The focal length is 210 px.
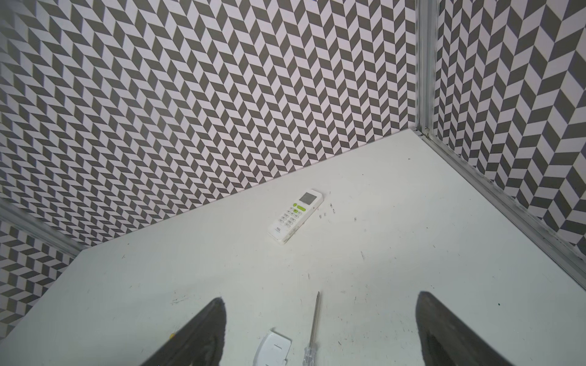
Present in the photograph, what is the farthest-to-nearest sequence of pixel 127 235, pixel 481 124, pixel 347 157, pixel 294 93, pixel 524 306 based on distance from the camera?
pixel 127 235 → pixel 347 157 → pixel 294 93 → pixel 481 124 → pixel 524 306

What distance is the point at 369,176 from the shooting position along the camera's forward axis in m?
0.472

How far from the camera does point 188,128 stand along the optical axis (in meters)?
0.520

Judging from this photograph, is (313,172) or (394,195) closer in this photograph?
(394,195)

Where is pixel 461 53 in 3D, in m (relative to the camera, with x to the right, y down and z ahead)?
(0.280, -0.251, 0.390)

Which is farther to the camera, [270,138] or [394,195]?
[270,138]

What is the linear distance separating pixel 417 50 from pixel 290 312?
0.575 meters

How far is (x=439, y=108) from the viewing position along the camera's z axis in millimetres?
506

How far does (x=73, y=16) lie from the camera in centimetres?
37.7

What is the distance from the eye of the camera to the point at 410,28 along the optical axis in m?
0.450

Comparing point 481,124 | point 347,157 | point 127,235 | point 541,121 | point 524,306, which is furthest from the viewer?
point 127,235

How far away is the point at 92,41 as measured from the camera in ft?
1.309

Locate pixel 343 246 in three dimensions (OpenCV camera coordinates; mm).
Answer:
(54, 90, 364)

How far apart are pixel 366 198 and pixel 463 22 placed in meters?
0.342

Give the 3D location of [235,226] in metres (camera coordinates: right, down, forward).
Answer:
(-0.191, 0.078, 0.502)

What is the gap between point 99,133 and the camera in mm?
501

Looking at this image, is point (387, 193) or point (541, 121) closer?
point (541, 121)

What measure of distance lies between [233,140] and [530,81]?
1.910 feet

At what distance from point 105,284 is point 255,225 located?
16.00 inches

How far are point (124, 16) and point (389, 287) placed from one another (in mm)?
641

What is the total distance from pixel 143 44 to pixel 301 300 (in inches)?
21.73

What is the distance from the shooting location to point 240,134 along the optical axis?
543 mm

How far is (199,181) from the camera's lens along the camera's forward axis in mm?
606
